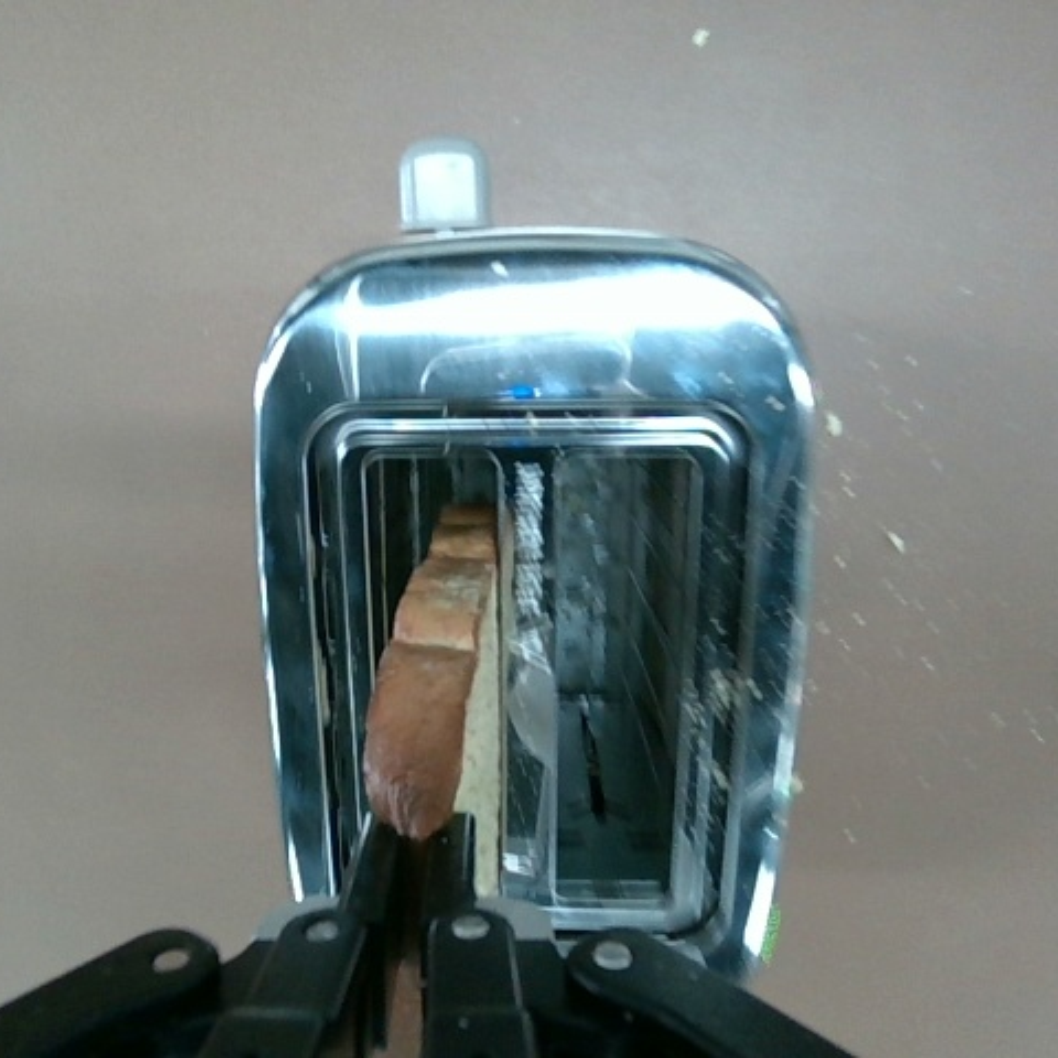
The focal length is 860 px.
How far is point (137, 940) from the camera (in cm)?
11.2
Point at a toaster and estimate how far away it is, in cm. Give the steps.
Position in the image: (598, 384)
Opposite edges: (258, 539), (808, 572)
Apparent span = √((808 − 258)² + (572 − 539)²) = 551 px
Real span ≈ 14.8 cm
Distance from the camera = focal length × real span / apparent span = 860 × 14.8 / 551 = 23.1 cm
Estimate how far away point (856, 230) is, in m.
0.37
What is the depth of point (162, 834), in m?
0.46
